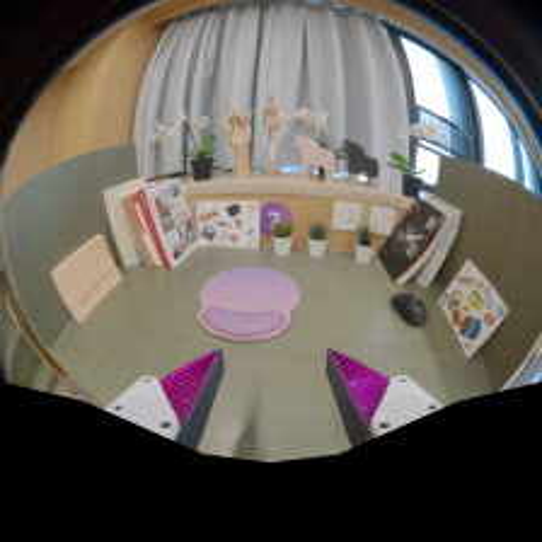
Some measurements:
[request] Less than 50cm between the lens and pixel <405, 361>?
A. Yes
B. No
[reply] A
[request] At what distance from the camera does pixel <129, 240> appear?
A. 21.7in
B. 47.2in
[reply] A
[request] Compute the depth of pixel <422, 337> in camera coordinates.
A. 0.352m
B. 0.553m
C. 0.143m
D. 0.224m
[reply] A
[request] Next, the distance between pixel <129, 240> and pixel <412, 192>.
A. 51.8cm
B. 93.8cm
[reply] B
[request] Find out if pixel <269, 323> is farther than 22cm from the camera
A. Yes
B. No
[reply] A
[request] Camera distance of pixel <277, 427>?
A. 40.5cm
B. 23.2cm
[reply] B
